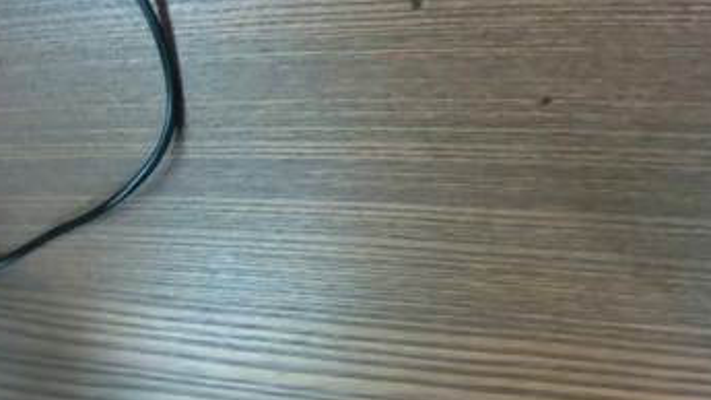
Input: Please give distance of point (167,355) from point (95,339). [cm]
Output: 3.2 centimetres
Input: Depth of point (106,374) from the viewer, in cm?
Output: 27.4 centimetres
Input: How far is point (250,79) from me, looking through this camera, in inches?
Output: 8.2 inches
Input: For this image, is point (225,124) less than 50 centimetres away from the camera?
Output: yes
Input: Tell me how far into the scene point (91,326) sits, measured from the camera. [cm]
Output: 26.6 centimetres
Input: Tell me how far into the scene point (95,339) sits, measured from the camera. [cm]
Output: 26.8 centimetres
